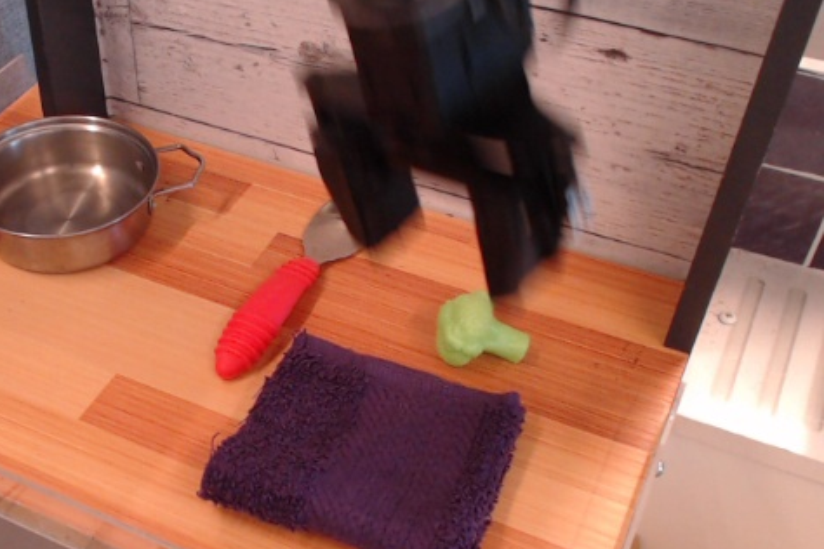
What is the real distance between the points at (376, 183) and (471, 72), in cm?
6.5
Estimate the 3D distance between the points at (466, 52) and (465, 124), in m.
0.020
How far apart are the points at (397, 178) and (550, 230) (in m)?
0.063
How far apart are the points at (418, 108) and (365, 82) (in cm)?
1.9
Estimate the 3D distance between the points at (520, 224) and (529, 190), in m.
0.011
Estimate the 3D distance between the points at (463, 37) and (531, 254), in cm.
7.9
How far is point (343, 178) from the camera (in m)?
0.357
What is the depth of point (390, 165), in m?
0.350
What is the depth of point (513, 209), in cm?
30.9
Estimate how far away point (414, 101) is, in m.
0.309
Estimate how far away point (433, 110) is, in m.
0.308
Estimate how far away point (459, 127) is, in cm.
31.4
